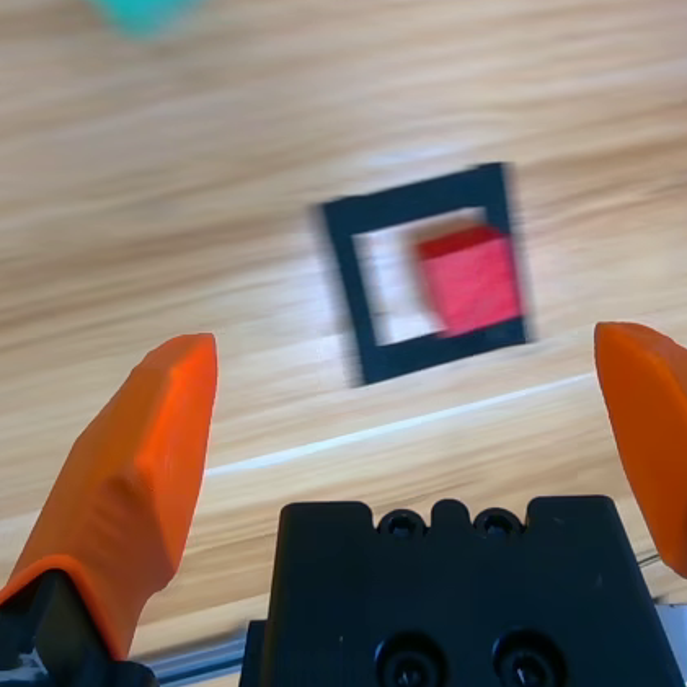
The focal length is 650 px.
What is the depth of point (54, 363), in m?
0.33
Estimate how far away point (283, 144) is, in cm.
31.0
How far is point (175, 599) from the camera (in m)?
0.38
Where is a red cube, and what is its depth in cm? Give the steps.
Pixel: (469, 263)
Endpoints: (458, 232), (485, 325)
Size in the image = √((485 - 458)² + (325 - 232)²) = 97 px
Actual size ≈ 4.7 cm
Distance from the camera = focal length × actual size / size in the image = 650 × 4.7 / 97 = 31.5 cm
